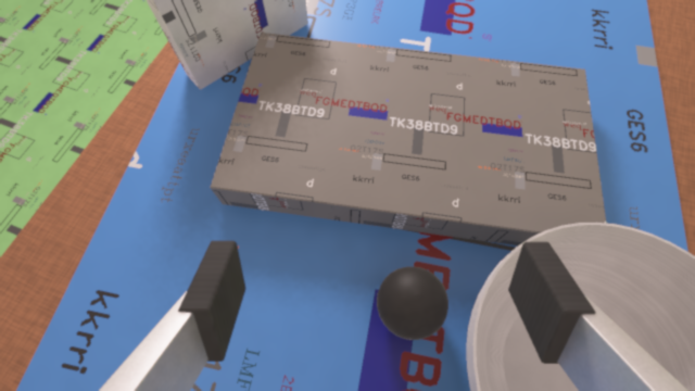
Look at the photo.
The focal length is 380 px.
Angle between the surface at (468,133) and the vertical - 90°
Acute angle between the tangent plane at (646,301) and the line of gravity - 39°
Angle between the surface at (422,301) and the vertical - 80°
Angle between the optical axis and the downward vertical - 24°
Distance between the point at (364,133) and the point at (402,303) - 4.8 inches
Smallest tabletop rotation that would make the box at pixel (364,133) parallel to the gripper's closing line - 8°
